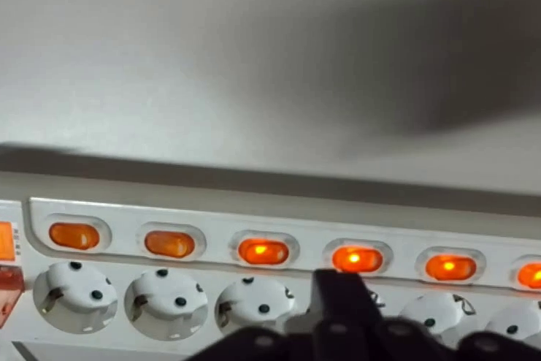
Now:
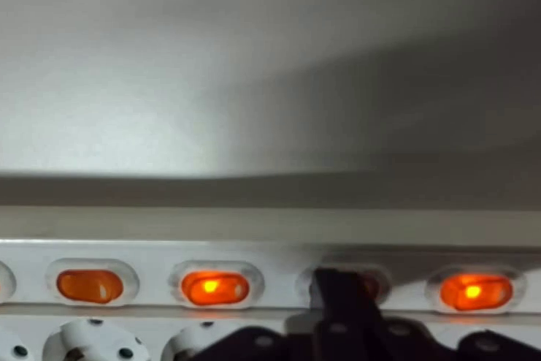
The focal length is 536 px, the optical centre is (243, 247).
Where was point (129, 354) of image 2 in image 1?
[183, 303]
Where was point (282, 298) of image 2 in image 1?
[311, 263]
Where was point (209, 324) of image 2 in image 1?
[251, 281]
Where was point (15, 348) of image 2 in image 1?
[92, 293]
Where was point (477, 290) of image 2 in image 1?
[451, 266]
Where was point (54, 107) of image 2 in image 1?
[147, 107]
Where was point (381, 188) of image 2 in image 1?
[385, 188]
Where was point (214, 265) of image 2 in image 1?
[264, 234]
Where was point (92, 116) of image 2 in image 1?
[175, 116]
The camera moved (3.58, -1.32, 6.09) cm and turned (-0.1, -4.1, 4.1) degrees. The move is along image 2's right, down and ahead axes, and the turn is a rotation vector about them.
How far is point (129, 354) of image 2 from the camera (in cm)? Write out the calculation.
Same point in image 1: (183, 303)
Lens distortion: small
Corrected for the turn = (183, 303) rotated by (0.1, 4.1, -4.1) degrees = (226, 305)
Shift in x = 226 - 129 = 97 px
Pixels from centre = 226 - 243 = -17 px
Depth = (focal length * move right - pixels from centre * move ahead) / shift = (536 * 3.58 - (-17) * 6.09) / 97 = (1918.88 - (-103.53)) / 97 = 2022.41 / 97 = 20.8 cm
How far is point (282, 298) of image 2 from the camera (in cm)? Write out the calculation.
Same point in image 1: (311, 263)
Lens distortion: small
Corrected for the turn = (311, 263) rotated by (0.1, 4.1, -4.1) degrees = (351, 256)
Shift in x = 351 - 282 = 69 px
Pixels from centre = 351 - 243 = 108 px
Depth = (focal length * move right - pixels from centre * move ahead) / shift = (536 * 3.58 - 108 * 6.09) / 69 = (1918.88 - 657.72) / 69 = 1261.16 / 69 = 18.3 cm
